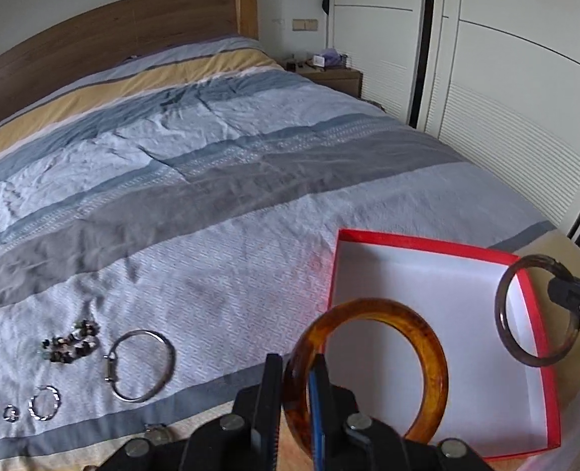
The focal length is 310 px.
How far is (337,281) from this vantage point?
0.28 meters

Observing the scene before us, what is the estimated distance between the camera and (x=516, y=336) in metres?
0.24

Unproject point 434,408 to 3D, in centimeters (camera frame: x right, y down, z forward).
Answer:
(6.1, 7.1, 10.4)

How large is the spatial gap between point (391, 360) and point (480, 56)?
125.6 centimetres

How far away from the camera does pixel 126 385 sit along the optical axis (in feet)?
0.71

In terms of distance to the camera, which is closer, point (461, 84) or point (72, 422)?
point (72, 422)

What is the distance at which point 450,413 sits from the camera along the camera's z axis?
19.4cm

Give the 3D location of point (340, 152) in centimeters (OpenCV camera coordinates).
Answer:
(8.5, -14.3, 51.1)

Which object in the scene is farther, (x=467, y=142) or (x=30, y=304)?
(x=467, y=142)

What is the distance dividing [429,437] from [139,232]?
37.8cm

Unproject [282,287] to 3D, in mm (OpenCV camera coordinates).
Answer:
(-8, 50, 292)

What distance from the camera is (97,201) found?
43.9cm

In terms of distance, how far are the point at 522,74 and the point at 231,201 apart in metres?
1.12

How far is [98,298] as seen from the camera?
28.8cm

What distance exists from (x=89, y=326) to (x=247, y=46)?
1411 millimetres

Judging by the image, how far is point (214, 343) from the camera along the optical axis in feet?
0.81

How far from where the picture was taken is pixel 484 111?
993 millimetres

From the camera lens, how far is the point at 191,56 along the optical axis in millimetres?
1187

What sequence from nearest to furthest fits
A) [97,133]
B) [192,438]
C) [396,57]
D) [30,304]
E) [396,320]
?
[192,438] < [396,320] < [30,304] < [97,133] < [396,57]

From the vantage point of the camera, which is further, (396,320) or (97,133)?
(97,133)

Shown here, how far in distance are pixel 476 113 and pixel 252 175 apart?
1.09 meters

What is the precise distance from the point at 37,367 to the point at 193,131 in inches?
21.43

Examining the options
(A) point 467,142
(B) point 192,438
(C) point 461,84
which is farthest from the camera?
(A) point 467,142
